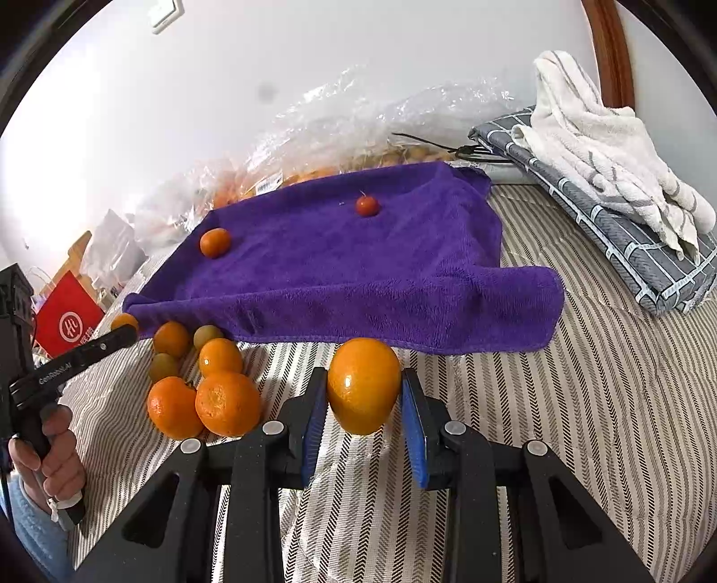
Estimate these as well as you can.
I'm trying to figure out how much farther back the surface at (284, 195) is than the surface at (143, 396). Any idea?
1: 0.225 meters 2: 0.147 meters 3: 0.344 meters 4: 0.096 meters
2
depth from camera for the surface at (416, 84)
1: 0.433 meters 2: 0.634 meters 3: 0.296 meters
3
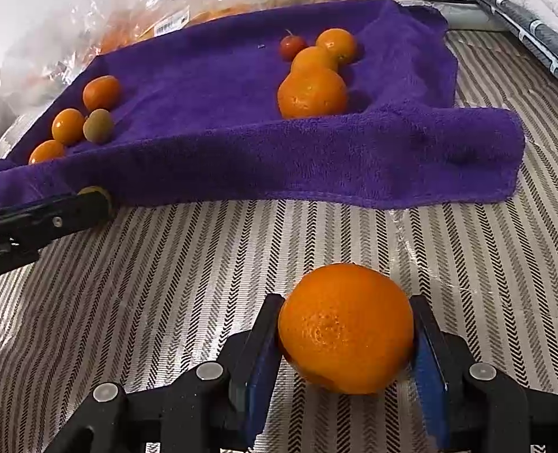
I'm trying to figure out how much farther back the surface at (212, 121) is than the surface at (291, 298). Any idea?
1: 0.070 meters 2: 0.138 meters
2
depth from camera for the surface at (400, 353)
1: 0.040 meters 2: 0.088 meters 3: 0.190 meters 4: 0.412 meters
2
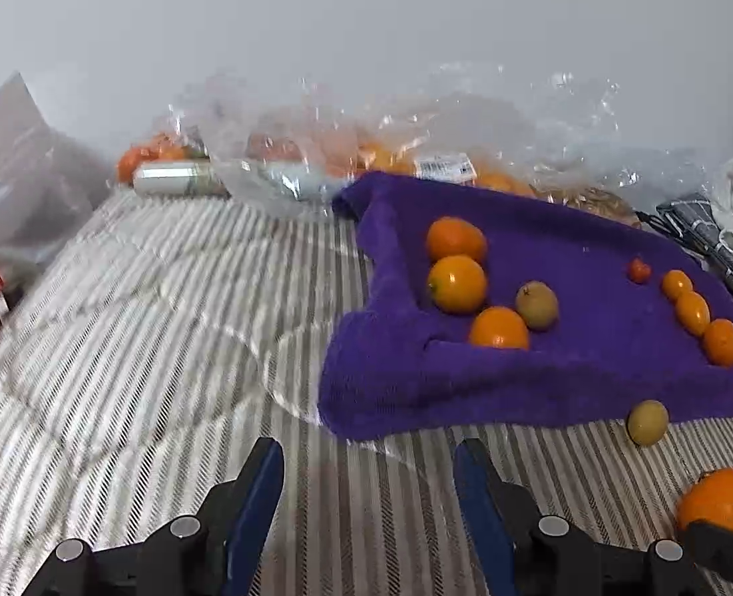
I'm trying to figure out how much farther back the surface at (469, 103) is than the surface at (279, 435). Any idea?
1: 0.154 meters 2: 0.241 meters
2
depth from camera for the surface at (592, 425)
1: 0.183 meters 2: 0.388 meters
1
